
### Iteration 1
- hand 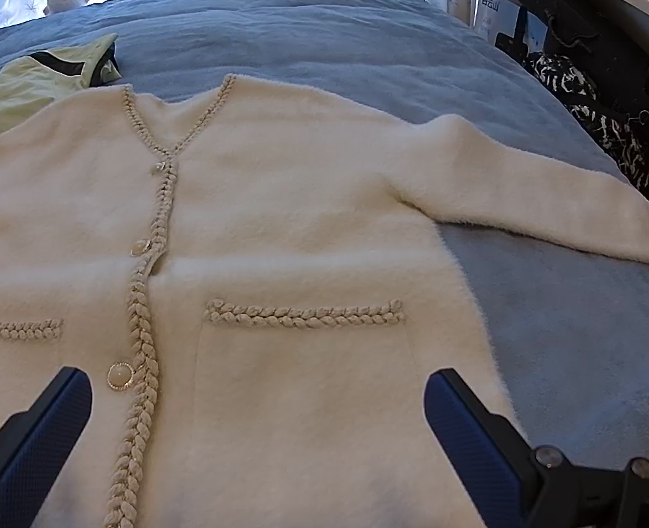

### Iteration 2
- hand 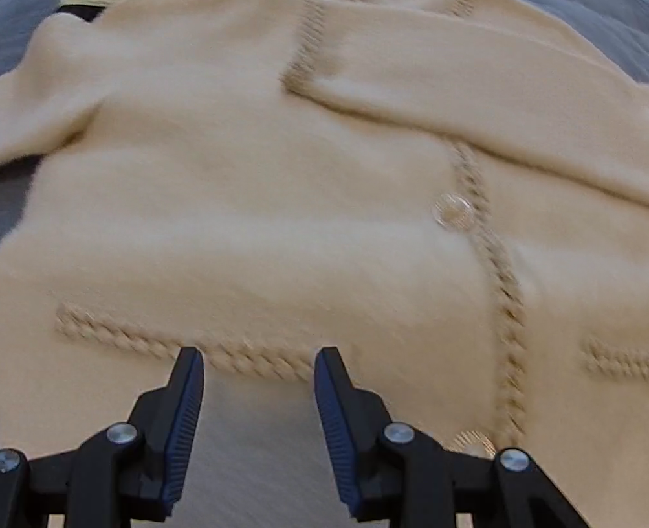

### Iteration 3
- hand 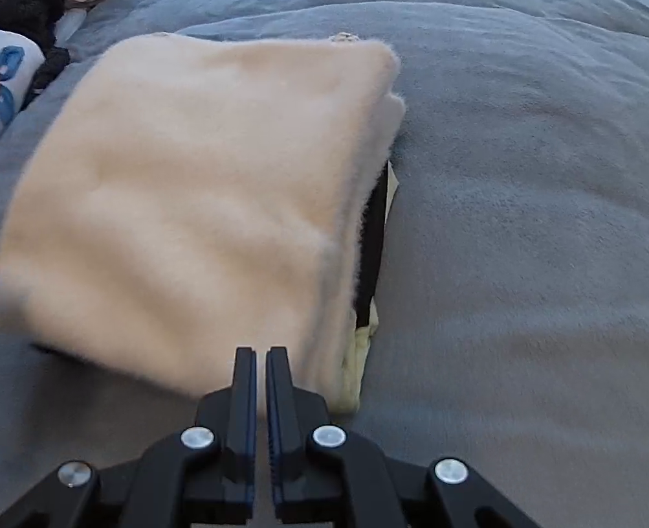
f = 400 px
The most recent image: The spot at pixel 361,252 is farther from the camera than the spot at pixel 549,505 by 9 cm.
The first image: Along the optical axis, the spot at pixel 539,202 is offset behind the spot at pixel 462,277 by 8 cm.
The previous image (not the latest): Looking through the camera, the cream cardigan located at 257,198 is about 19 cm away.
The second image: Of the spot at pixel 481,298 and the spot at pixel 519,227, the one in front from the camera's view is the spot at pixel 481,298.
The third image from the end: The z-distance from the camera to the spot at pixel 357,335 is 25 cm.
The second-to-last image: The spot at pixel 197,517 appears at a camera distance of 13 cm.
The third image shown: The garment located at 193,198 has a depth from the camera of 24 cm.
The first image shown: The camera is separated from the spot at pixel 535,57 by 90 cm.
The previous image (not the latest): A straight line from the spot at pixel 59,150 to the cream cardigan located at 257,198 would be 15 cm long.
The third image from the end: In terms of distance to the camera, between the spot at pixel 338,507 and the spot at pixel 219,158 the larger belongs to the spot at pixel 219,158.
